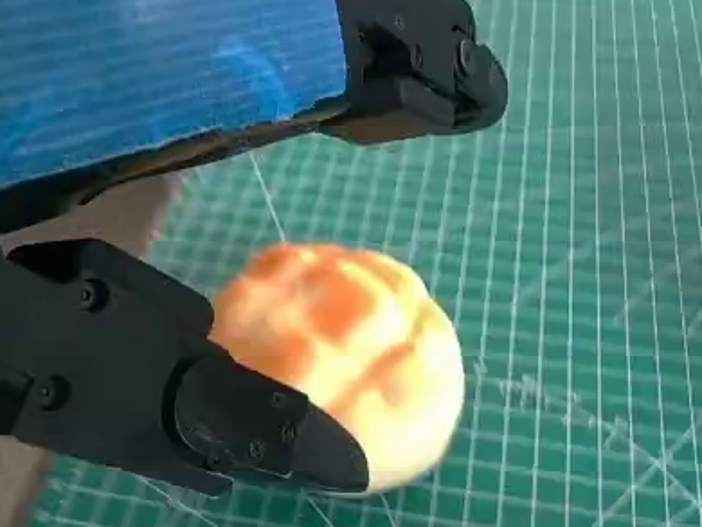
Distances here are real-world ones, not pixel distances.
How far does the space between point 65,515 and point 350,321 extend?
106mm

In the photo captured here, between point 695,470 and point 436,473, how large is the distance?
7.9 cm

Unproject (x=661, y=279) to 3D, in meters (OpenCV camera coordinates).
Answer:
(0.113, 0.006, 0.254)

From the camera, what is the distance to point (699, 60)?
33.2 cm

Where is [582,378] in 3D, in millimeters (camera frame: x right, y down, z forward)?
(76, 38, 228)

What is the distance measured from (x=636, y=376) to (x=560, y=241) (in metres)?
0.06

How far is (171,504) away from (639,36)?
0.980ft

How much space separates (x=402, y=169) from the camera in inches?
11.43

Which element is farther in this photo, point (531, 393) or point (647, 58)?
point (647, 58)

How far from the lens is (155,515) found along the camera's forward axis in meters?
0.20

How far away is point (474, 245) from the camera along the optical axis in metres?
0.27

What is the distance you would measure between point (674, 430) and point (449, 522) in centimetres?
7.8

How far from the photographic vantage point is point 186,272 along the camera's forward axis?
259 millimetres

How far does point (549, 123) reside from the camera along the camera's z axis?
308mm

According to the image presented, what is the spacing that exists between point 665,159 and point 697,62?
72mm

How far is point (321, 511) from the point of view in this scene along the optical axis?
20.2 cm

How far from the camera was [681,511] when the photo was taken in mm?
200

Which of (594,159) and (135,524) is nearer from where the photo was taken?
(135,524)

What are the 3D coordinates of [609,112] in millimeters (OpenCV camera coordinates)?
(113, -66, 311)

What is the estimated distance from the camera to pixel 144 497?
0.21m
